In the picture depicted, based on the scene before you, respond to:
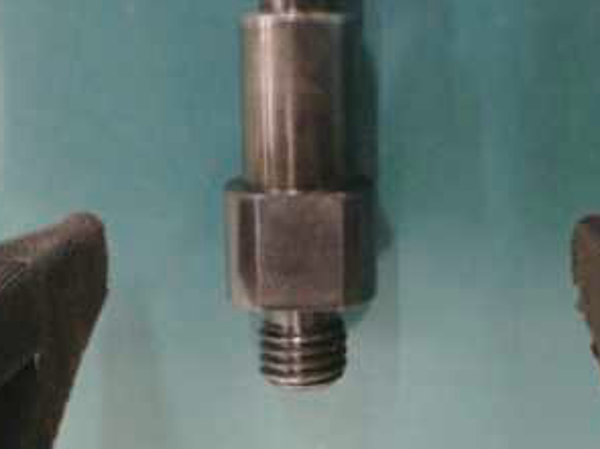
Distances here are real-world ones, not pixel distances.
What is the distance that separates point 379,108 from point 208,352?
0.121 feet

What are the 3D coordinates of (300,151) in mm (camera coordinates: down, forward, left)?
(-8, 148, 0)

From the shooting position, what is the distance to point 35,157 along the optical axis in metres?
0.155

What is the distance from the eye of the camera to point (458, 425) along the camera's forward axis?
0.166 meters

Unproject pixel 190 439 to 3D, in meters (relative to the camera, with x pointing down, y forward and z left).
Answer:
(0.027, 0.166, 0.014)

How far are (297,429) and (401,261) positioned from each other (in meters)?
0.026

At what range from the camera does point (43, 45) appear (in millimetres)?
152

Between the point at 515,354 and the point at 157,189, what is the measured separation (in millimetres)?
49

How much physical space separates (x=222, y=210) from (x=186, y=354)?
0.062 ft

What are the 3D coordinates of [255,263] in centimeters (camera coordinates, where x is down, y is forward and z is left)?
(0.4, 14.9, 0.5)

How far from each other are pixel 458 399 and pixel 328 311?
23 millimetres

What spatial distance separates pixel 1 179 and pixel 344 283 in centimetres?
4.2

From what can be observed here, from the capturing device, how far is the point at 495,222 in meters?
0.158

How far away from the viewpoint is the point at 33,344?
129 millimetres

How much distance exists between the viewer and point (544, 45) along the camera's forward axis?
0.153 m

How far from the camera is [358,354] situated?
16.5cm

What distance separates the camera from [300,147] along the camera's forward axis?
148 millimetres

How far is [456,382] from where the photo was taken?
0.165 meters
